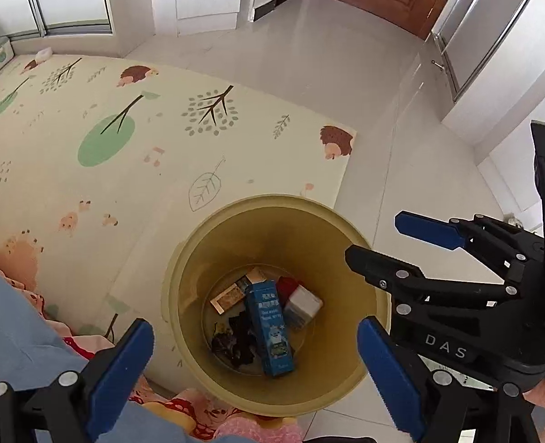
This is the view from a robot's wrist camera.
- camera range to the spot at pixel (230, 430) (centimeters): 21.0
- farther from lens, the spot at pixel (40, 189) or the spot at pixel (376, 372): spot at pixel (40, 189)
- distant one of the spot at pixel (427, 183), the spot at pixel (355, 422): spot at pixel (427, 183)
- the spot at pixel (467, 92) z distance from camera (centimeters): 86.5
